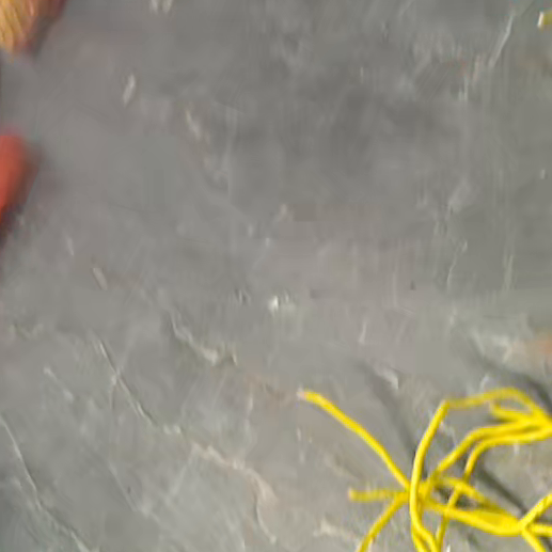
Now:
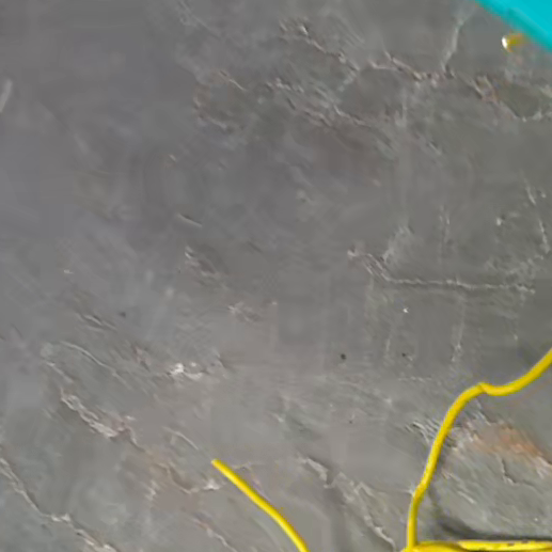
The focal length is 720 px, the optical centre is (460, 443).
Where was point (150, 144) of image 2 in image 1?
[252, 124]
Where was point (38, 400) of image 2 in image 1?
[154, 335]
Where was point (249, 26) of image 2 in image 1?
[337, 26]
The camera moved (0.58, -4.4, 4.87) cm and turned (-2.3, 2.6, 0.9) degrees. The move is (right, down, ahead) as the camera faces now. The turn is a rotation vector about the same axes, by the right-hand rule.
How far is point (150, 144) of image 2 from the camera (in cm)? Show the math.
In image 1: (252, 124)
Lens distortion: small, but non-square pixels can throw off triangulation
Depth ≈ 28.2 cm
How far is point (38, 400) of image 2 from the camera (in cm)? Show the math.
In image 1: (154, 335)
Lens distortion: small, but non-square pixels can throw off triangulation
Depth ≈ 28.9 cm
